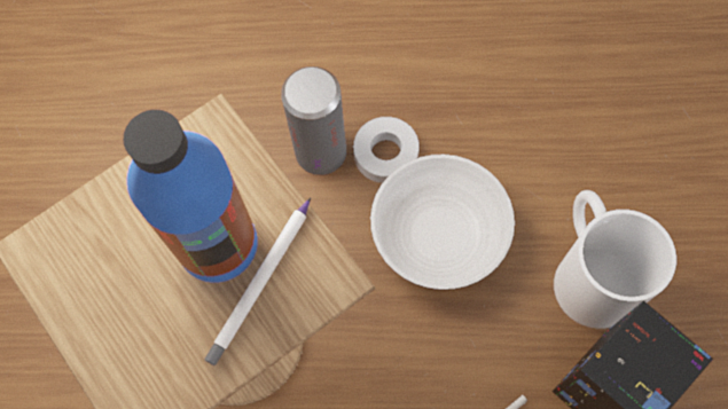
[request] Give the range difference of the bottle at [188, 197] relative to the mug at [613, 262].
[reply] about -36.5 centimetres
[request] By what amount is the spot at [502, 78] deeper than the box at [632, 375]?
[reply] about 23.1 centimetres
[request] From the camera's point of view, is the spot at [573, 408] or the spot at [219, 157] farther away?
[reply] the spot at [573, 408]
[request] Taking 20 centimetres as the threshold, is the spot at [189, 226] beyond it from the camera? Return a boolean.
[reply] true
